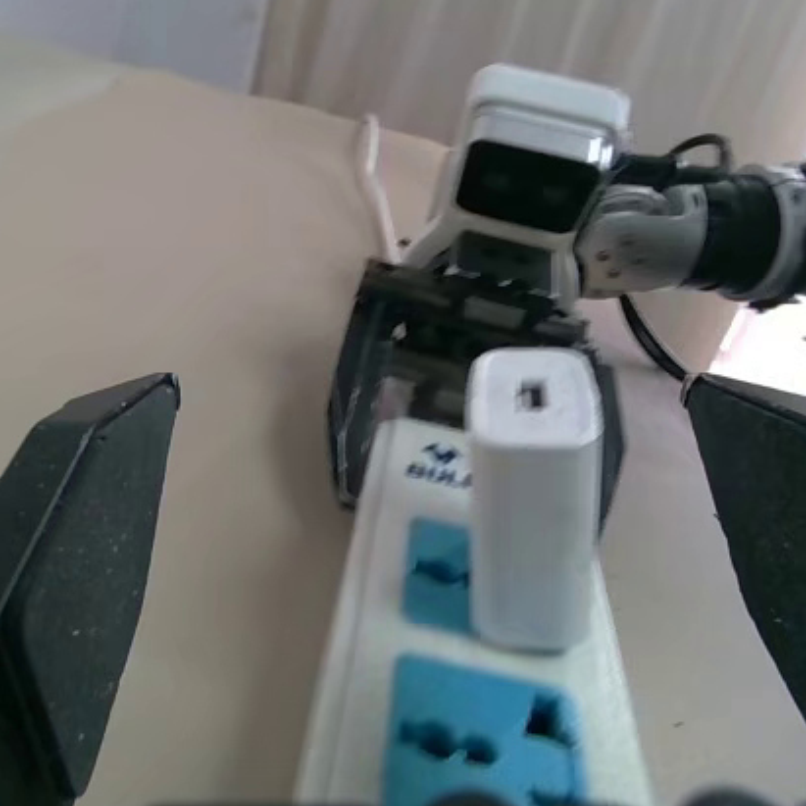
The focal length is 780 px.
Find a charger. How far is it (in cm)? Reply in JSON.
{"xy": [530, 497], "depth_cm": 14.6}
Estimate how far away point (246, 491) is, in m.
0.23
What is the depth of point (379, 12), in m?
1.32
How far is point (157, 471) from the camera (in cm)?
9.5
